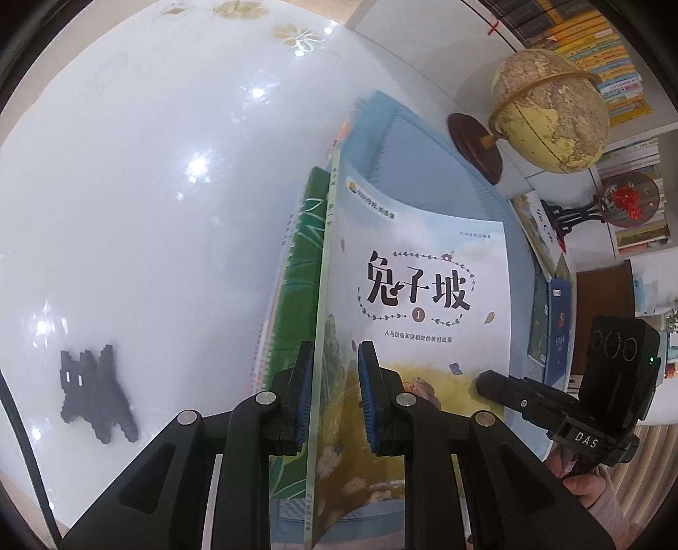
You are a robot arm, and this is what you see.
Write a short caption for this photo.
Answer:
A black gripper reaches toward a Chinese picture book on a glossy white table, with a globe and bookshelves nearby.
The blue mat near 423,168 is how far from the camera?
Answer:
267 millimeters.
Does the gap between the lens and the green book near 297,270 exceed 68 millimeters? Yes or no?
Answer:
yes
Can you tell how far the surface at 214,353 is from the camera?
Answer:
Somewhere near 161 millimeters.
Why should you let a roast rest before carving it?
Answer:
Resting lets the meat hold on to more of its juices when it's cut.
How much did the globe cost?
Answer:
Can't tell from the photo.
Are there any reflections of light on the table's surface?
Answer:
Yes, several bright spots.
